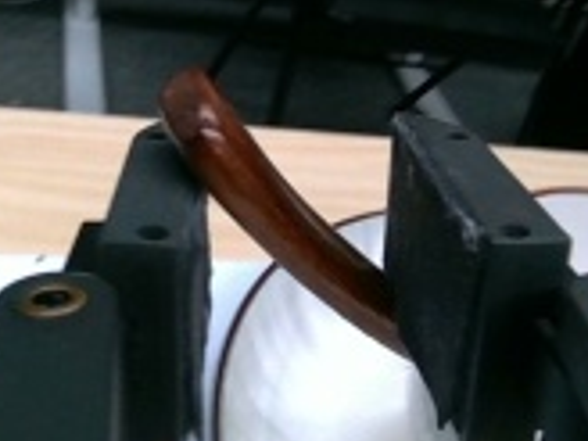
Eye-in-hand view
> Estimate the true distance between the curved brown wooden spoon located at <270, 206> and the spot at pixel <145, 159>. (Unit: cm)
A straight line from the curved brown wooden spoon located at <270, 206> to the spot at pixel <145, 159> would be 1.7 cm long.
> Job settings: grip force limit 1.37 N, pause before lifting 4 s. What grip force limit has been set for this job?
The grip force limit is 1.37 N.
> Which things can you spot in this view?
Gripper jaws, a curved brown wooden object, white round dishes with dark rims, a light wooden surface
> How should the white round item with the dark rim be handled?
Gently, keeping it level and avoiding knocks
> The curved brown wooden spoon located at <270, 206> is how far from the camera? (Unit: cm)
In camera coordinates, the curved brown wooden spoon located at <270, 206> has a depth of 10.0 cm.
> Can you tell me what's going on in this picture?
Two black gripper jaws are positioned on either side of a glossy, curved brown piece that slants over a white round dish with a dark rim.
